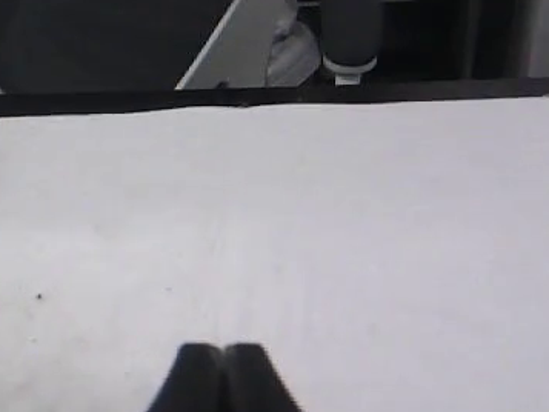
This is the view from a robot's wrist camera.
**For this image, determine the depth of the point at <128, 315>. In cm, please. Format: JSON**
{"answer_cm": 38.6}

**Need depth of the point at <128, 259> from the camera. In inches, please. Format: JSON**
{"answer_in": 16.8}

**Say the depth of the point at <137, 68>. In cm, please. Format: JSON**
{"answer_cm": 82.9}

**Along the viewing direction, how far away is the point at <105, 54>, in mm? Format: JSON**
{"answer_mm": 817}

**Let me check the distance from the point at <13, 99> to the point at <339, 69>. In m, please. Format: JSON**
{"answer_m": 0.478}

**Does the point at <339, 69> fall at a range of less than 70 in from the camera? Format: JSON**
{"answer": true}

